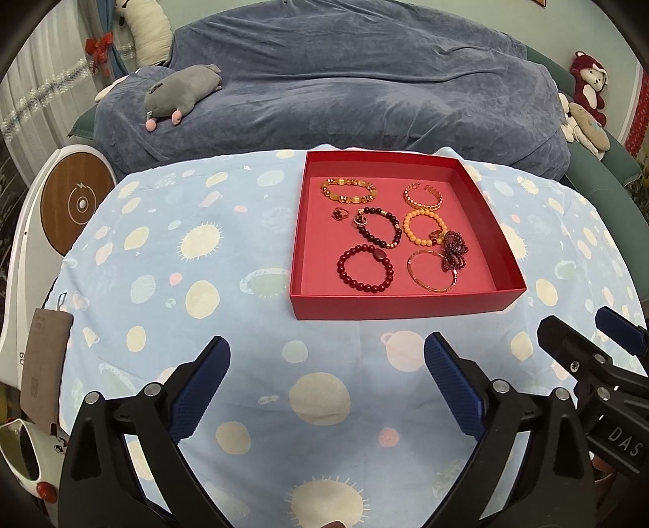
The depth at the red tray @ (x=298, y=244) is twenty-six centimetres.
Looking at the table cloth @ (x=183, y=284) and the blue-covered sofa @ (x=345, y=89), what sits nearer the lens is the table cloth.
The vector from the red tray @ (x=298, y=244) to the blue-covered sofa @ (x=345, y=89) has a length of eighty-three centimetres.
Checking point (x=213, y=95) against the grey plush toy @ (x=183, y=89), the farther from the camera turns out to be point (x=213, y=95).
The z-distance from the camera to point (x=190, y=177) is forty-one centimetres.
